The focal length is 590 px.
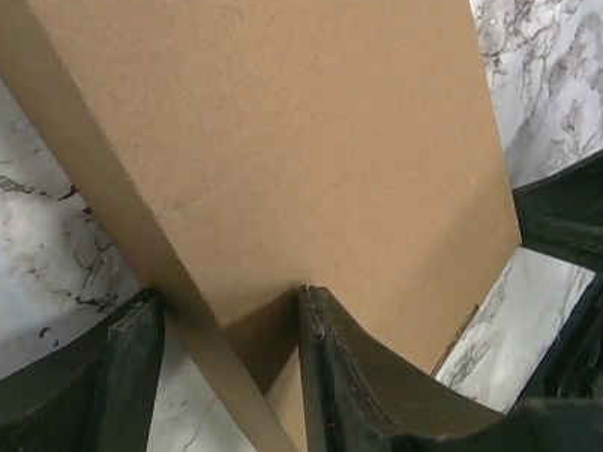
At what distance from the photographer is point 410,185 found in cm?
17.5

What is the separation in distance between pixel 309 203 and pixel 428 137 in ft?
0.18

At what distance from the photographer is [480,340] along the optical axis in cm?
29.9

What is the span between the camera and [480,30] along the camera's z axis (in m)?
0.26

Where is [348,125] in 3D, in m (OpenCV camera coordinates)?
(0.012, -0.025, 0.150)

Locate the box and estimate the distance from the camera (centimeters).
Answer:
(251, 84), 12.5 centimeters

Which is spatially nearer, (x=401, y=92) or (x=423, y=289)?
(x=401, y=92)

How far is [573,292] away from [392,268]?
0.26m

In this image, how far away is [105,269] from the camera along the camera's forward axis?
0.461 feet

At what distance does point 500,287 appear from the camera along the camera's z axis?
307mm

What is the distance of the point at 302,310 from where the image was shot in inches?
5.03

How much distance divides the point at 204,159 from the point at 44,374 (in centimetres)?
5.2

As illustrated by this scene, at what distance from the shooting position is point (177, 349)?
0.524 ft

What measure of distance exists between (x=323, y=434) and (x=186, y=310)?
5.5 cm

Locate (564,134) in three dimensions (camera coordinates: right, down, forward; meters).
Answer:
(0.149, -0.052, 0.346)

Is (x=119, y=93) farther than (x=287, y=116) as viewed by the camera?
No

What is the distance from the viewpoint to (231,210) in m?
0.13

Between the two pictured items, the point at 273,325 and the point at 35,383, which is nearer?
the point at 35,383
